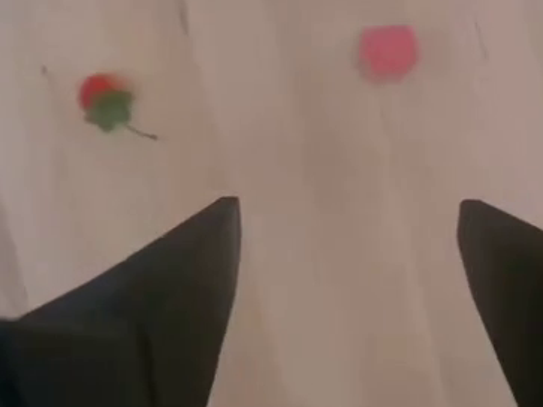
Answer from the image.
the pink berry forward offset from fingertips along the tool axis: 7 inches
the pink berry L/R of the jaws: right
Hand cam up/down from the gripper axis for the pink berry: up
